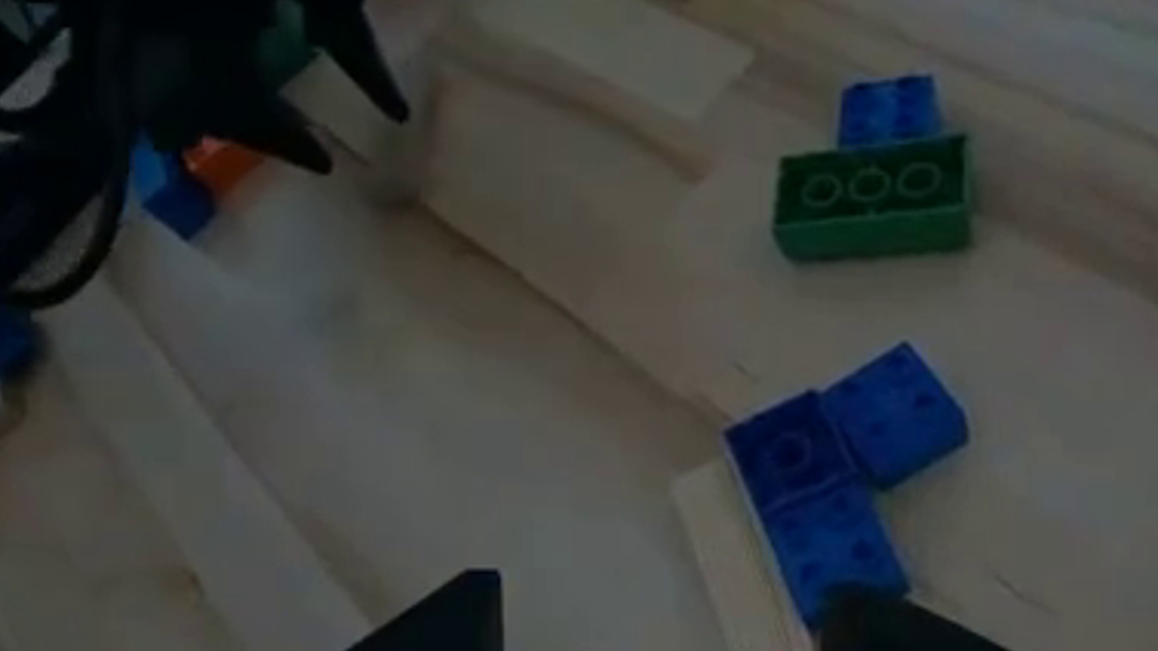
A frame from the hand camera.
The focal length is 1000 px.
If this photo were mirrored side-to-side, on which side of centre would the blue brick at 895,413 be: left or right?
left
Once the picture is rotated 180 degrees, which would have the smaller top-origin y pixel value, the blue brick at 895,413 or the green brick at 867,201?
the blue brick
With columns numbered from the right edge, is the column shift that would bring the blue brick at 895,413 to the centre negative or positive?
positive
